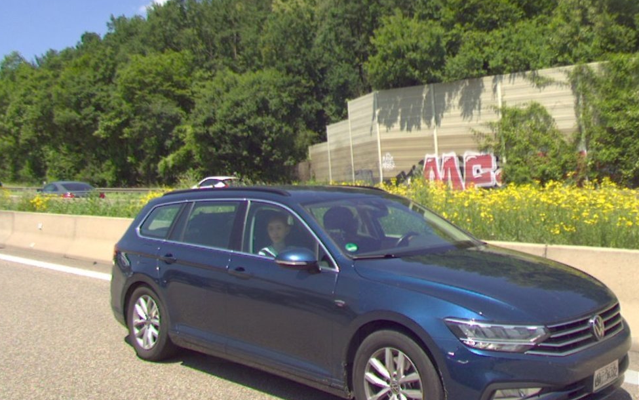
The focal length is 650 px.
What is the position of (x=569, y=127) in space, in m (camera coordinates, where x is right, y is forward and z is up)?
(10.52, 26.38, 2.94)

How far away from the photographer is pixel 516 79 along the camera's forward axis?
1110 inches

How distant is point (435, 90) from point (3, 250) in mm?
21296

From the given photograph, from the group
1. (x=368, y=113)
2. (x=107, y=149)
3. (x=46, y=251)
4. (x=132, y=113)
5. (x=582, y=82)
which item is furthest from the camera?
(x=107, y=149)

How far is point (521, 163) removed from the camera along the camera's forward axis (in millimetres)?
28161

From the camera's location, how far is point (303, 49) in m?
65.1

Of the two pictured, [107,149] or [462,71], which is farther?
[107,149]

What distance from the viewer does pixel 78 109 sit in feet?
216

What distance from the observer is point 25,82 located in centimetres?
8068

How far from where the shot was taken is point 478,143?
3003 centimetres

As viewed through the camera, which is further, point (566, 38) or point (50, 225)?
point (566, 38)

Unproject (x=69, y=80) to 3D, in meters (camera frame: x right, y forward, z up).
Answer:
(-23.56, 65.00, 11.13)

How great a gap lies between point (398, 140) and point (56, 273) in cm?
2408

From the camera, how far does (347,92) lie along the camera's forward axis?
65.0 meters

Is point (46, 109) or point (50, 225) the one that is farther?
point (46, 109)

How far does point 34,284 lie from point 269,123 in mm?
34722

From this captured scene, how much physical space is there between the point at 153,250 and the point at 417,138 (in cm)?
2820

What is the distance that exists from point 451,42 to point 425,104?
10.7 ft

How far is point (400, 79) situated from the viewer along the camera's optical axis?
32518 millimetres

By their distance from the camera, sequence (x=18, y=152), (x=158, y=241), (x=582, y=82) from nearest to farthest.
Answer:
(x=158, y=241) → (x=582, y=82) → (x=18, y=152)

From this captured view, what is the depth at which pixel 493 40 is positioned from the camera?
98.4 ft

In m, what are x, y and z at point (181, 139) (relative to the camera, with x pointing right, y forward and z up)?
(-11.54, 56.88, 5.03)

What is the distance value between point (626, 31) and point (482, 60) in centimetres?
674
